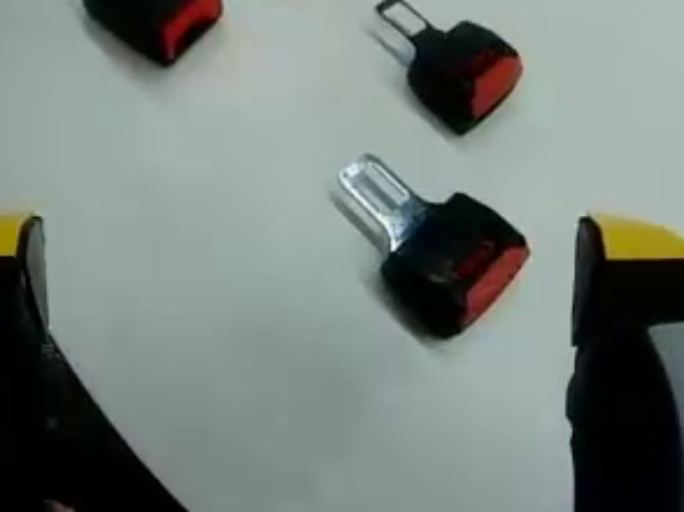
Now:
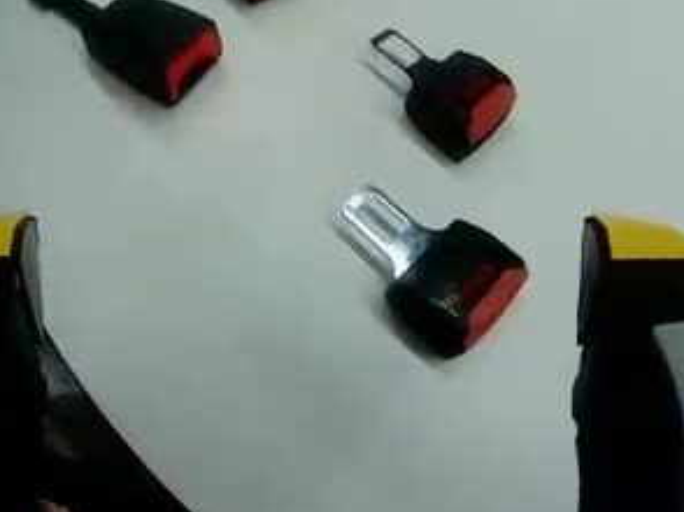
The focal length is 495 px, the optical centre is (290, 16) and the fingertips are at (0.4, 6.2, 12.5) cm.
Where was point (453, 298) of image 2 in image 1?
[451, 276]
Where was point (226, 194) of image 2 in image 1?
[221, 158]
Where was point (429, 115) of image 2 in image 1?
[432, 85]
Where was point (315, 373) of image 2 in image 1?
[306, 349]
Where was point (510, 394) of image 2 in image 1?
[507, 378]
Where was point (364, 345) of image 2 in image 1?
[358, 323]
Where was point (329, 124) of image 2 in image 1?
[329, 90]
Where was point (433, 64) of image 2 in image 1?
[438, 33]
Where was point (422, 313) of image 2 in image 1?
[419, 289]
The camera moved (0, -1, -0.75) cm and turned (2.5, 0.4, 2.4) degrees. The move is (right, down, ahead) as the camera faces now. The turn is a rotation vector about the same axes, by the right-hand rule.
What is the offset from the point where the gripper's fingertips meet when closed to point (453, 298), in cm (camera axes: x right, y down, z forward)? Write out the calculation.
Same point in image 1: (451, 276)
Lens distortion: too large to triangulate
Depth: about 18.2 cm
Right of the camera: about 7.1 cm
Down from the camera: about 12.4 cm
Offset = (right, down, depth) - fingertips = (7.1, 12.4, 18.2) - (0.4, 6.2, 12.5) = (6.7, 6.2, 5.7) cm
Would the fingertips close on that exact spot? no
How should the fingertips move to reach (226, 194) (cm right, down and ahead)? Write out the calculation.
Same point in image 1: (221, 158)
Lens distortion: too large to triangulate
Depth: about 24.3 cm
Right of the camera: about -3.3 cm
Down from the camera: about 9.2 cm
Offset = (right, down, depth) - fingertips = (-3.3, 9.2, 24.3) - (0.4, 6.2, 12.5) = (-3.7, 3.0, 11.8) cm
Would the fingertips close on that exact spot? no
